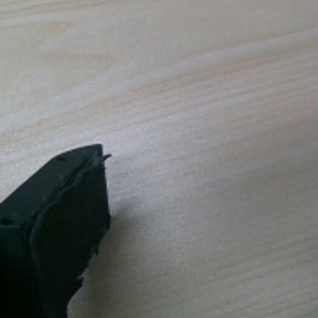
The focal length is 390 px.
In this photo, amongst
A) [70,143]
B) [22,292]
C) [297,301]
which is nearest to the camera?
[22,292]

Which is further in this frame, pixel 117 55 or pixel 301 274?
pixel 117 55

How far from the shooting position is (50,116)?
5.10 inches

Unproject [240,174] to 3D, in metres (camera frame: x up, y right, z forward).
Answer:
(-0.005, 0.024, 0.111)

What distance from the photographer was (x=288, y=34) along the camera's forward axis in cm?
13.1

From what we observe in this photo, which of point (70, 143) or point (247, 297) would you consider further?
point (70, 143)

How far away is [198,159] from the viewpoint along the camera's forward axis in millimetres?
115

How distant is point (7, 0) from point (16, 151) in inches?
2.66

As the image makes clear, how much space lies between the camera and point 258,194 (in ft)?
0.353

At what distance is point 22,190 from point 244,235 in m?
0.058

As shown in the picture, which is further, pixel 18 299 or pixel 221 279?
pixel 221 279

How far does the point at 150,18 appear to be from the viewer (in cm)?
14.3

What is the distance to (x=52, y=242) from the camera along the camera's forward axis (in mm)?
69

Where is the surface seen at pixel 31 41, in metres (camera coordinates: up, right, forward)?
(0.042, -0.045, 0.145)

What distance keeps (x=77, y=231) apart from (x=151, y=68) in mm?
72

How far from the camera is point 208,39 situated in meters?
0.135

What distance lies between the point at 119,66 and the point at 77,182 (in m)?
0.067

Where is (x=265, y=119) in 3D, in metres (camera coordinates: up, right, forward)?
(0.012, 0.034, 0.118)

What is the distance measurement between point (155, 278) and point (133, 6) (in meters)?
0.099

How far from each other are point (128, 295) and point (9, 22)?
0.358 ft

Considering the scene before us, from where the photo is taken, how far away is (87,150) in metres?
0.089

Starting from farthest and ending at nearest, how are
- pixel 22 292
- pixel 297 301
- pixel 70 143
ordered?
pixel 70 143 → pixel 297 301 → pixel 22 292

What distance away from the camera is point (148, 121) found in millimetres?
124
